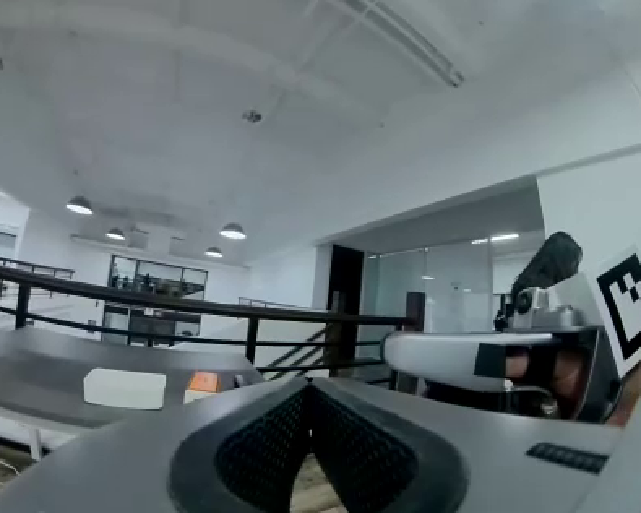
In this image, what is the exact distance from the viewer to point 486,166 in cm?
189.3

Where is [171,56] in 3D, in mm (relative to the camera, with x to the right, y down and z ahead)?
(-1692, -2328, 2094)

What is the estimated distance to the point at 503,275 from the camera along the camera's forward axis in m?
4.24

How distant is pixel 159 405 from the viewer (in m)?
0.52

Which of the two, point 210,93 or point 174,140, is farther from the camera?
point 174,140

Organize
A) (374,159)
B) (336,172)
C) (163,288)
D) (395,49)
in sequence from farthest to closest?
(163,288) → (336,172) → (374,159) → (395,49)

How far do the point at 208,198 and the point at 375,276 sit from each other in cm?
440.4

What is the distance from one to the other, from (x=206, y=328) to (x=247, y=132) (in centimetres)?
610.2

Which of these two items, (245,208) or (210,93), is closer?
(210,93)

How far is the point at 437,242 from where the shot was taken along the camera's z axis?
417.0 centimetres

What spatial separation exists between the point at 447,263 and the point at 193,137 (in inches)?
191.17

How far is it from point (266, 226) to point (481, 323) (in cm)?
500.6

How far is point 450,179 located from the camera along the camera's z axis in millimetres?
2213

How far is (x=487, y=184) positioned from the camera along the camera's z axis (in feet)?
6.14

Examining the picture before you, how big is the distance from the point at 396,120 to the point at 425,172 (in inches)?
37.31

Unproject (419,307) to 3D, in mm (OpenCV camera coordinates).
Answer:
(996, 512, 2357)

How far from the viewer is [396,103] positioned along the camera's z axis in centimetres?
278.1

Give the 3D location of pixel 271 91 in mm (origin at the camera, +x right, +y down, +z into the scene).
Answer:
(-600, -2091, 2746)

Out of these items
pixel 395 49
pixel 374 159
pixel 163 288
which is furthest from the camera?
pixel 163 288

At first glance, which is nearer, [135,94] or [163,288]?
[135,94]

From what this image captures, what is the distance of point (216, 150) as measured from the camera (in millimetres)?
3929

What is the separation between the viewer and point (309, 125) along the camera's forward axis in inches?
131.38

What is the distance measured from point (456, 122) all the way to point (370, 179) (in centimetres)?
130.9
